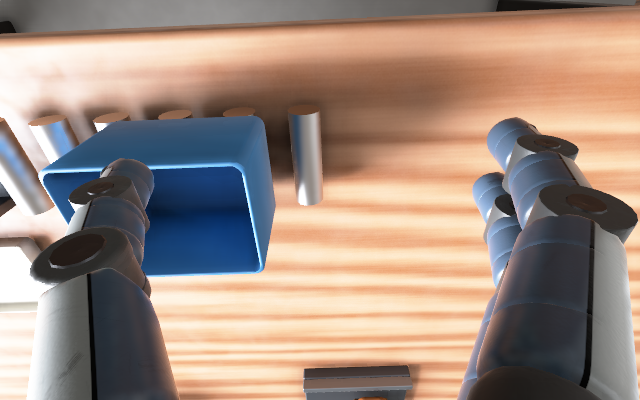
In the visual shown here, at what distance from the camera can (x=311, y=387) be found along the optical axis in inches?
19.34

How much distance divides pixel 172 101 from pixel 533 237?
28.6 centimetres

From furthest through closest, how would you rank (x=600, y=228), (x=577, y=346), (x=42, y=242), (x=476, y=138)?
(x=42, y=242), (x=476, y=138), (x=600, y=228), (x=577, y=346)

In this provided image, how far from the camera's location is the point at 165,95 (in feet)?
0.889

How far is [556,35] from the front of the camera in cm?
24.9

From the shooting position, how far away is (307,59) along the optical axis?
0.841 feet

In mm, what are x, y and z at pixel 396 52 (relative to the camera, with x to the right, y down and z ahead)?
(61, -118, 254)

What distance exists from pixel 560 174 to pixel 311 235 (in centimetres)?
29.3

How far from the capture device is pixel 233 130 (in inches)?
8.52

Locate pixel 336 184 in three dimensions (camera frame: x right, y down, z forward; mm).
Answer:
(17, -16, 323)

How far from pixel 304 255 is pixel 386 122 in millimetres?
181

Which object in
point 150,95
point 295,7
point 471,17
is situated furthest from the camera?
point 295,7

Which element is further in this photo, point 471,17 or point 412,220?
point 412,220

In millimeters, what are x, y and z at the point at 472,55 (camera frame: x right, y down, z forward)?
(123, -117, 256)

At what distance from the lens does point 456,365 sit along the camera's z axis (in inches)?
20.42

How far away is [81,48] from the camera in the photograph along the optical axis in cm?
25.0

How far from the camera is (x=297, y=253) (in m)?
0.375

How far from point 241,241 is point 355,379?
369 millimetres

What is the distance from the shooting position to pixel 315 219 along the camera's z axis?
347 millimetres

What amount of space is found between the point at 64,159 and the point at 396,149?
0.252m

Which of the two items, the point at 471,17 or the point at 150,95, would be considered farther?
the point at 150,95

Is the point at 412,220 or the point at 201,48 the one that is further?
the point at 412,220

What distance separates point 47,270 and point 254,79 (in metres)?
0.225
